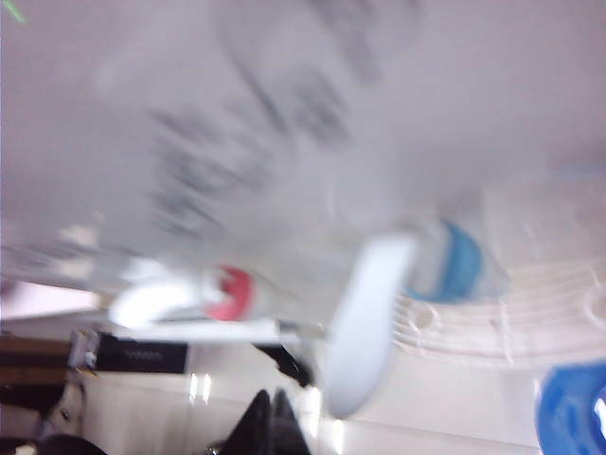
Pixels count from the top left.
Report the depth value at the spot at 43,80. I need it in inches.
~2.3 inches
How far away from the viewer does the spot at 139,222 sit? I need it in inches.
~4.1 inches
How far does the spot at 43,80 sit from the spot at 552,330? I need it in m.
~0.297 meters
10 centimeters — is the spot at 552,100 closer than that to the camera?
Yep
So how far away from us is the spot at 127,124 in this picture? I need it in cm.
~6.6 centimeters
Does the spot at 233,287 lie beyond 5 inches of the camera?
Yep
